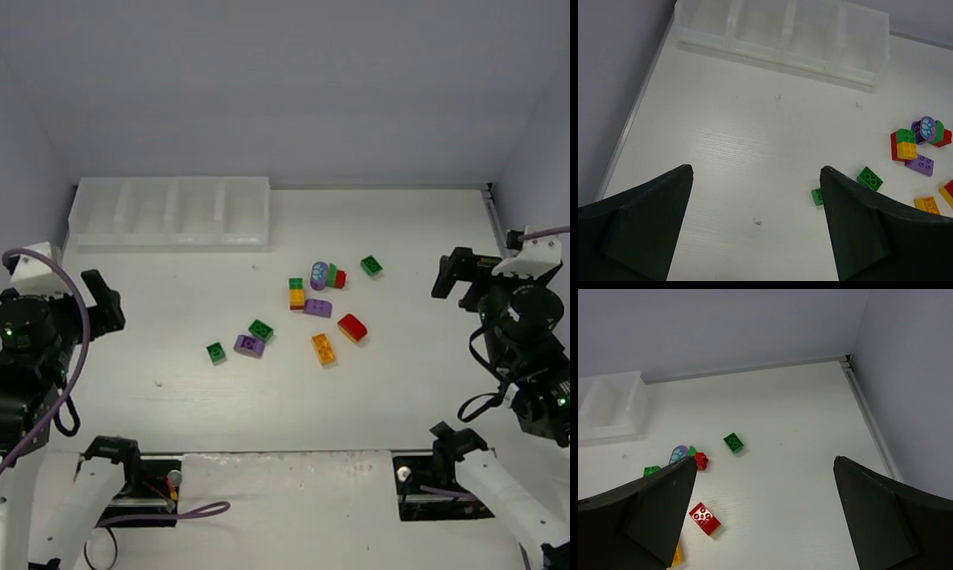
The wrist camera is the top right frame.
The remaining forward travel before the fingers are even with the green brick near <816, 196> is 12 cm.
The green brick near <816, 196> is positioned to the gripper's right.
